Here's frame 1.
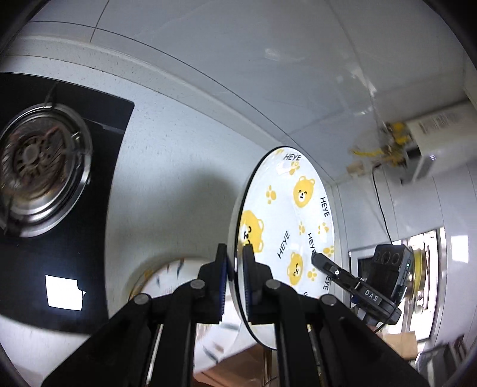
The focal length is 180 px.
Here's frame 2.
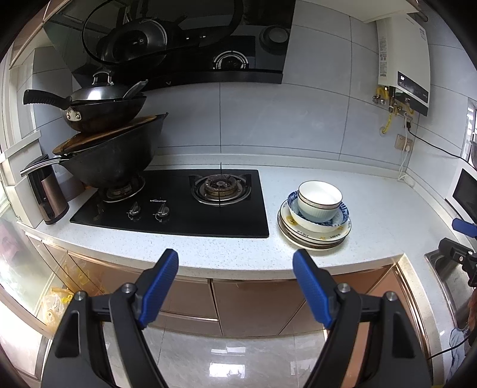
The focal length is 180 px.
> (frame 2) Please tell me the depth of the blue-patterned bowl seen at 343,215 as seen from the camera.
41.0 centimeters
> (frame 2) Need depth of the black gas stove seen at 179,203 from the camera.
56.6 centimeters
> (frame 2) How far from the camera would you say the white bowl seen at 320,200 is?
40.1 centimeters
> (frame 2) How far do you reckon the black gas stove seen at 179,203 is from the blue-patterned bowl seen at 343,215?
48.0 centimeters
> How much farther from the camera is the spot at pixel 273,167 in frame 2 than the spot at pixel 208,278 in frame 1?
71.9 centimeters
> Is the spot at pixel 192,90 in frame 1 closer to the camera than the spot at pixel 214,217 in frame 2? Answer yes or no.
Yes
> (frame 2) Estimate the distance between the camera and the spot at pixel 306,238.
39.2 centimeters
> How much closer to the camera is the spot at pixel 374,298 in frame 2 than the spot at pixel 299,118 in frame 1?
38.7 centimeters
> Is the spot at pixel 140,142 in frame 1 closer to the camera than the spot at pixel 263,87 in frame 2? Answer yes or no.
Yes
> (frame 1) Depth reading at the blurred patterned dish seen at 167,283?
23.3 centimeters
